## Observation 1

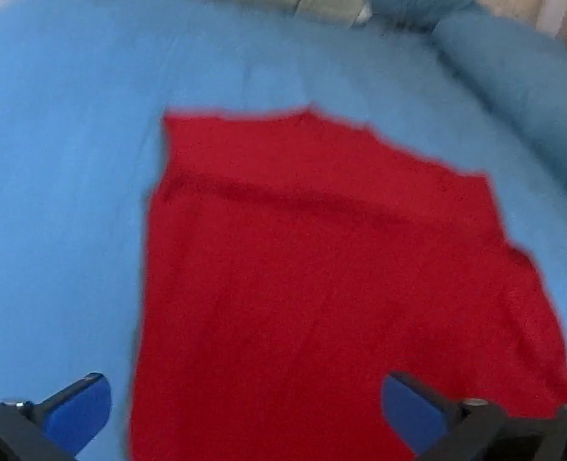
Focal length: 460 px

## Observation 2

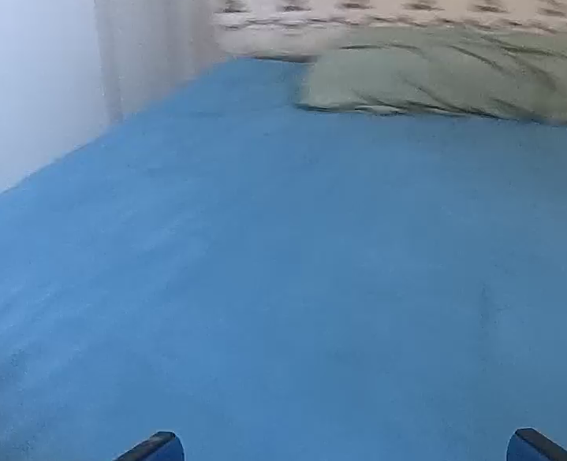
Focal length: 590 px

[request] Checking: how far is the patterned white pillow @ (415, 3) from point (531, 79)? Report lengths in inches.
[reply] 18.0
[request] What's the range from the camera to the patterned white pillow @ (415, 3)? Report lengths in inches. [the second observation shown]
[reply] 50.2
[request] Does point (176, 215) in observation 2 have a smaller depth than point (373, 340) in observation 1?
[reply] No
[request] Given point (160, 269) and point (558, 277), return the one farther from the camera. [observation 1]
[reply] point (558, 277)
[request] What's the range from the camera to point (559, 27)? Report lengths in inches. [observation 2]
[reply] 47.0
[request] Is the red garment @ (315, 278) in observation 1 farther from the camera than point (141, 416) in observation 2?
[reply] Yes
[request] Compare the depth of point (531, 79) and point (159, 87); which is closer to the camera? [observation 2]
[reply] point (531, 79)
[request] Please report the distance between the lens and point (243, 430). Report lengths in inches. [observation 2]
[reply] 12.3
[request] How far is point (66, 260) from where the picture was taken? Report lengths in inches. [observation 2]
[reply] 20.1
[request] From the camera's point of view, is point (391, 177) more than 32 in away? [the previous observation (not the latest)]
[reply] No
